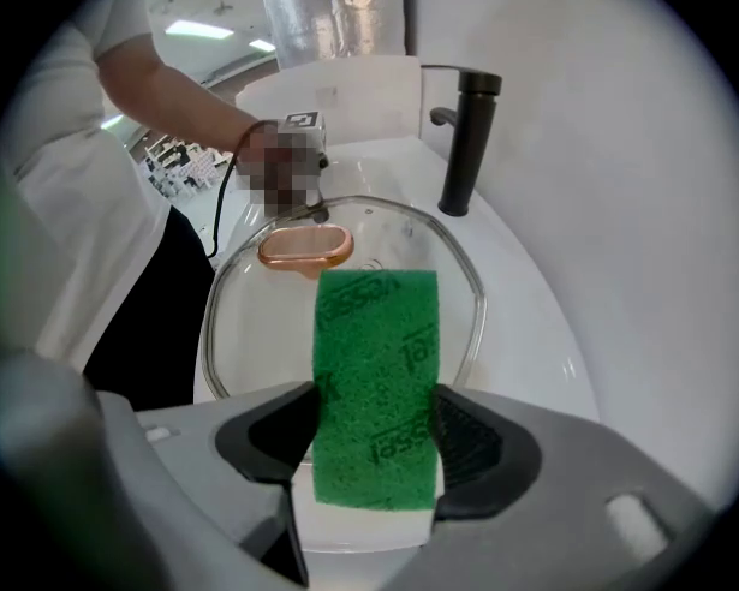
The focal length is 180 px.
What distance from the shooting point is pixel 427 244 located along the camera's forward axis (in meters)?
0.221

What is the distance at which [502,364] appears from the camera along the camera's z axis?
135 millimetres

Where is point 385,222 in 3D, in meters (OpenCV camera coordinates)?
(0.022, -0.105, 0.249)

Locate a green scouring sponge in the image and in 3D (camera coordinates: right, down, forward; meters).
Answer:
(376, 359), at (0.004, 0.033, 0.090)

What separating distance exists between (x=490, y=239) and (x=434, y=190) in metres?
0.133

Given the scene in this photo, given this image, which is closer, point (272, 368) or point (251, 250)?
point (272, 368)

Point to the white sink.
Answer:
[554, 335]

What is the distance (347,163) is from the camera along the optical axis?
350mm

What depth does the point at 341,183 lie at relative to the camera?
1.034 ft

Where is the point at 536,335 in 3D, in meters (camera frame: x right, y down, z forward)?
(0.165, 0.040, 0.138)

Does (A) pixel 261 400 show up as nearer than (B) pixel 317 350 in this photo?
Yes

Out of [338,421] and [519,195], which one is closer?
[338,421]

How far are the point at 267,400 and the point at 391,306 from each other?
7.2 centimetres

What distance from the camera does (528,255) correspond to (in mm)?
178

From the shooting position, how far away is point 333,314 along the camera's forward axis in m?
0.097

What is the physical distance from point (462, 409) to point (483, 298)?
0.143 metres

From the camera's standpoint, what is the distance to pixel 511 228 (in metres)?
0.204

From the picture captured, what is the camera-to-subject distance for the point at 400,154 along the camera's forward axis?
1.148 ft

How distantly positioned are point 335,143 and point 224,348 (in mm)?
575
